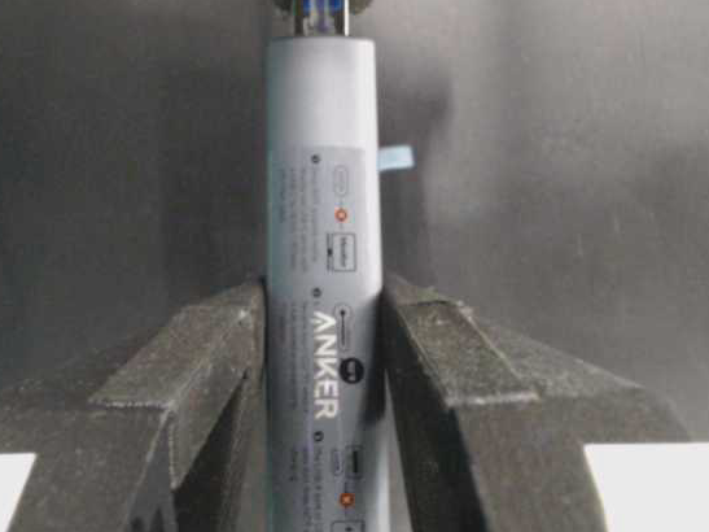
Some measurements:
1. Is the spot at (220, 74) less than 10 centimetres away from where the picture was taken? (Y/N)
N
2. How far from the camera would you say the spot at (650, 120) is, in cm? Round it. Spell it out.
twenty-three centimetres
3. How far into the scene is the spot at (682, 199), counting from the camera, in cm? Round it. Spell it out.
twenty-three centimetres
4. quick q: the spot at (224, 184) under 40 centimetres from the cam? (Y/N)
Y
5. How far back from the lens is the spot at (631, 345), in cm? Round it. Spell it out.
twenty-two centimetres
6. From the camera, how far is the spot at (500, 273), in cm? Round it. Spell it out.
twenty-two centimetres
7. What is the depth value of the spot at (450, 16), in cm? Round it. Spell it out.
twenty-three centimetres
